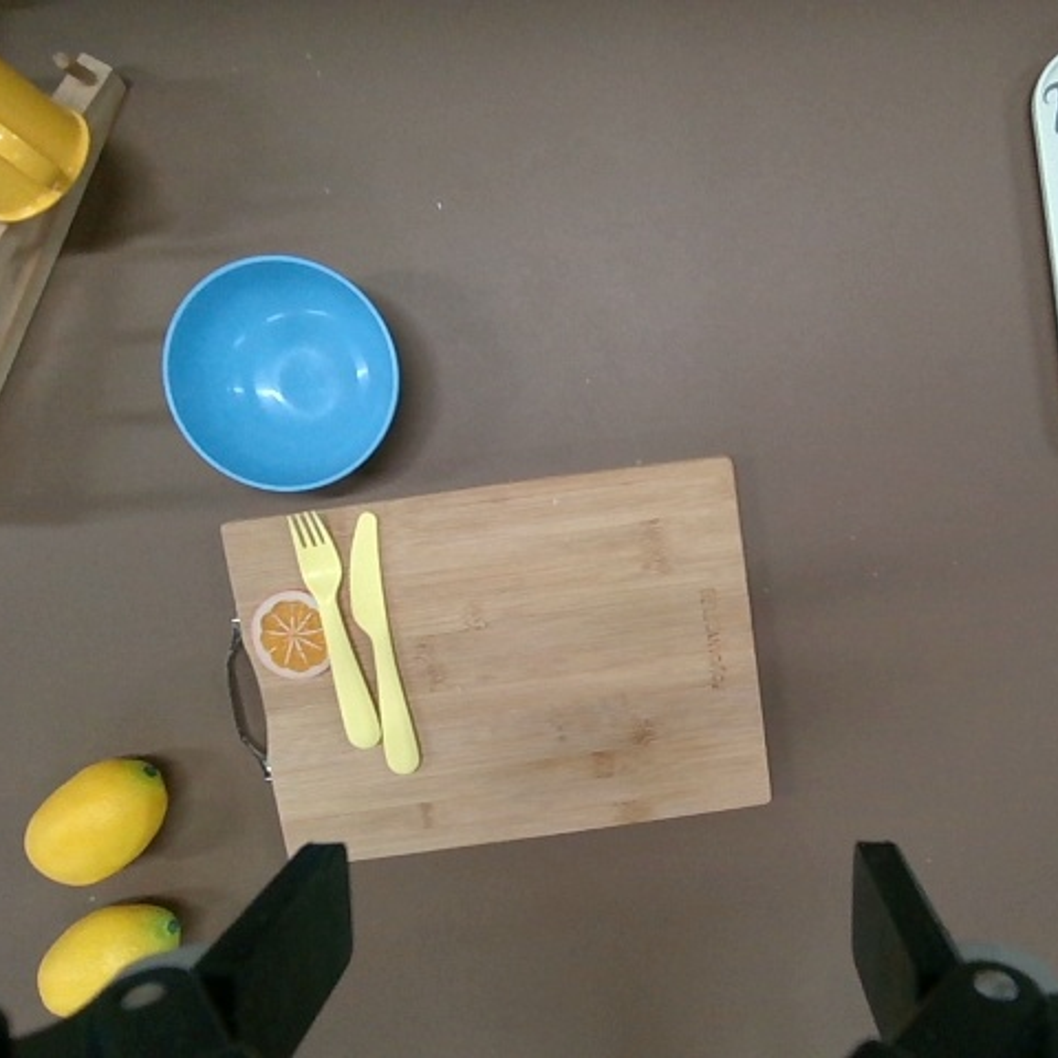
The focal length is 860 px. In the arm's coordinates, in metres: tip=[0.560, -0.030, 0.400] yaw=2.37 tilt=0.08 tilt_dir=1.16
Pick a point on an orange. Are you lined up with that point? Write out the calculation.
Orange: at (285, 629)
Where the gripper would land: (624, 537)
Error right in the picture ≈ -0.221 m
Error up in the picture ≈ -0.054 m
Picture right, in the arm's axes = (cos(yaw), sin(yaw)) = (cos(2.37), sin(2.37)) = (-0.717, 0.697)
Picture up, in the arm's axes = (-sin(yaw), cos(yaw)) = (-0.697, -0.717)
Move = error right × picture right + error up × picture up = -0.221 × (-0.717, 0.697) + (-0.054) × (-0.697, -0.717) = (0.196, -0.115) m
Target = tip + move = (0.560, -0.030) + (0.196, -0.115) = (0.756, -0.145) m
Length of the move = √(0.196² + (-0.115)²) = 0.227 m
Lined up (within 0.02 m)? 0.227 ≥ 0.02, so no
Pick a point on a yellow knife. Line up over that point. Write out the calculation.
Yellow knife: at (369, 596)
Where the gripper would land: (624, 537)
Error right in the picture ≈ -0.165 m
Error up in the picture ≈ -0.034 m
Picture right, in the arm's axes = (cos(yaw), sin(yaw)) = (cos(2.37), sin(2.37)) = (-0.717, 0.697)
Picture up, in the arm's axes = (-sin(yaw), cos(yaw)) = (-0.697, -0.717)
Move = error right × picture right + error up × picture up = -0.165 × (-0.717, 0.697) + (-0.034) × (-0.697, -0.717) = (0.142, -0.091) m
Target = tip + move = (0.560, -0.030) + (0.142, -0.091) = (0.702, -0.121) m
Length of the move = √(0.142² + (-0.091)²) = 0.169 m
Lined up already (within 0.02 m)? 0.169 ≥ 0.02, so no
